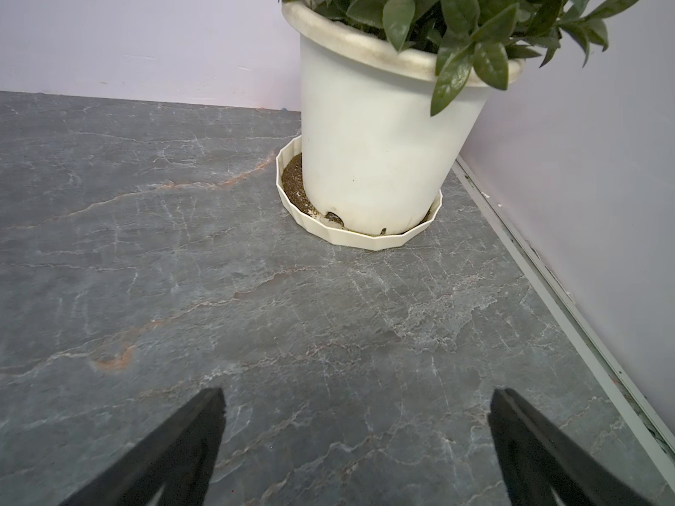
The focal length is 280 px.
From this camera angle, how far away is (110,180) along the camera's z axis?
26.1cm

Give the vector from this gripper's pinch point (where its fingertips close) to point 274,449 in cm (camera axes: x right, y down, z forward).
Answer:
(-3.9, 4.6, 5.5)

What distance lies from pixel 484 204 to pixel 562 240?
82 mm

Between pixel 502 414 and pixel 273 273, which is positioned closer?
pixel 502 414

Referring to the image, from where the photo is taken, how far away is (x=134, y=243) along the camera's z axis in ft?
0.728

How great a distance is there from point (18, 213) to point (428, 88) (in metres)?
0.302

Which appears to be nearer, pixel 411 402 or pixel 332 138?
pixel 411 402

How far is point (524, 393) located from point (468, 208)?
0.175m

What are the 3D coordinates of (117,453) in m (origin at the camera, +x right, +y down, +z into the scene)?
(-0.105, 0.089, 0.145)

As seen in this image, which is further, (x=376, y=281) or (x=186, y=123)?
(x=186, y=123)

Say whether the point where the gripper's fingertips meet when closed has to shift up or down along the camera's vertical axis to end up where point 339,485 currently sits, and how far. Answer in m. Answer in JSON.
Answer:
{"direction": "down", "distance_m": 0.060}

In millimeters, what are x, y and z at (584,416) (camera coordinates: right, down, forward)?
(163, 101, 179)

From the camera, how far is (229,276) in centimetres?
21.3

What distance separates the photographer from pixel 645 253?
213 mm

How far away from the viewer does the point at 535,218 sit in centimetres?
30.0

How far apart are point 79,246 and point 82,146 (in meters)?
0.129

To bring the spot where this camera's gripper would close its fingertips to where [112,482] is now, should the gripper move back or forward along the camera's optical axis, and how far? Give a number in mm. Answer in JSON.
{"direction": "back", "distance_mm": 34}

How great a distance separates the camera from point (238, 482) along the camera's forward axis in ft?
0.467

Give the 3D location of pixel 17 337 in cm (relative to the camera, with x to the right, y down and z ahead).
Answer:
(-18.0, 4.4, 17.3)

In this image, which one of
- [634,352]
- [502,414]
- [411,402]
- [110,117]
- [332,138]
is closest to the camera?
[502,414]

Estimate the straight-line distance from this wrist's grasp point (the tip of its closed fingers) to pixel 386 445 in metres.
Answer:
0.083

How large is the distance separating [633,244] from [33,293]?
436 mm

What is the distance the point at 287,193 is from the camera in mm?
264

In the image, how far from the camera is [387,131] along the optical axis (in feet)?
0.536

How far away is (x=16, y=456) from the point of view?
14.2 centimetres

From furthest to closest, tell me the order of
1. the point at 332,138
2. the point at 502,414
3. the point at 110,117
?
the point at 110,117
the point at 332,138
the point at 502,414

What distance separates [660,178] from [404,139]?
0.214 meters
